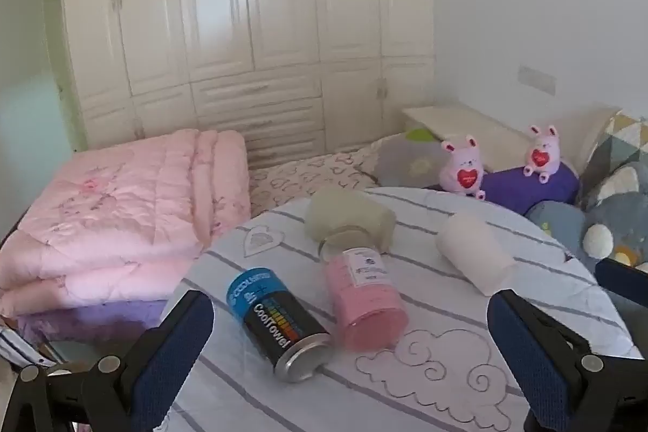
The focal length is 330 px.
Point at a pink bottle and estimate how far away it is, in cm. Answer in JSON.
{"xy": [369, 305], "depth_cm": 28.4}
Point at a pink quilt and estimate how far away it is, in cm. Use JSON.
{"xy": [123, 220], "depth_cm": 79.3}
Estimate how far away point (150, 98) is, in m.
1.677
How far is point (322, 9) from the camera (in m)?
1.743
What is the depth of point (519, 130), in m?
1.452
